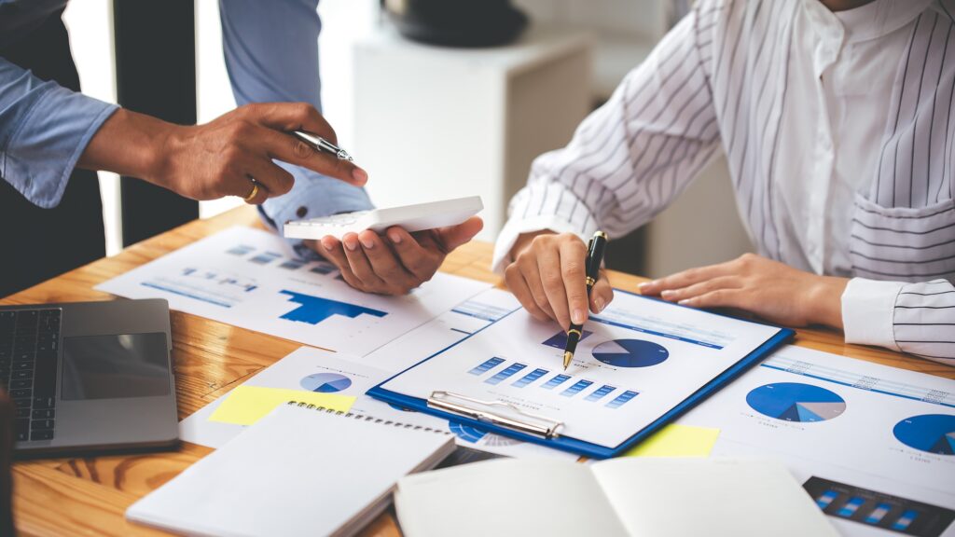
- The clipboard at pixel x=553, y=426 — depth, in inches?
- The camera is 41.0 in from the clipboard at pixel x=553, y=426.
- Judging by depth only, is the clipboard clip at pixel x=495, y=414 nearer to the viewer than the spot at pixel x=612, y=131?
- Yep.
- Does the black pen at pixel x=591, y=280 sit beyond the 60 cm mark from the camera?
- Yep.
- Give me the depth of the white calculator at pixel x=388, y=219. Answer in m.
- Somewhere near 1.215 m.
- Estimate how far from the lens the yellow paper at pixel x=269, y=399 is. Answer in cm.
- It's 109.5 cm away.
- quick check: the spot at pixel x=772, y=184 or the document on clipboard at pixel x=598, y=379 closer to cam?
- Should be the document on clipboard at pixel x=598, y=379.
